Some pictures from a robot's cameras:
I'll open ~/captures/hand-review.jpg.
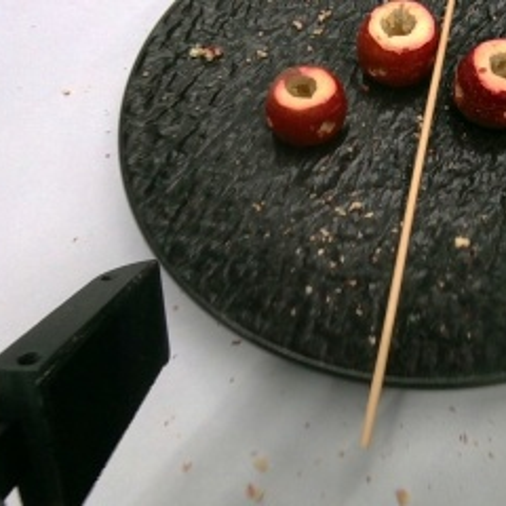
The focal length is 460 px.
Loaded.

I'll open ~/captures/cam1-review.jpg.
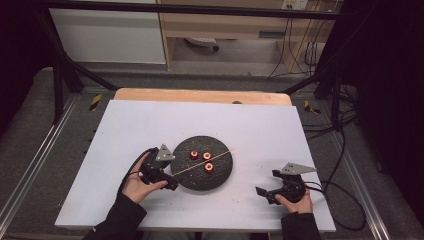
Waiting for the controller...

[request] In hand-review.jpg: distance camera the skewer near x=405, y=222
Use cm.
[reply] 15.3 cm.
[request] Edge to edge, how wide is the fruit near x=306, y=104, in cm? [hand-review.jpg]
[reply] 2.8 cm.
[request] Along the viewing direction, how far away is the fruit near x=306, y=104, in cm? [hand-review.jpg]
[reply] 15.7 cm.
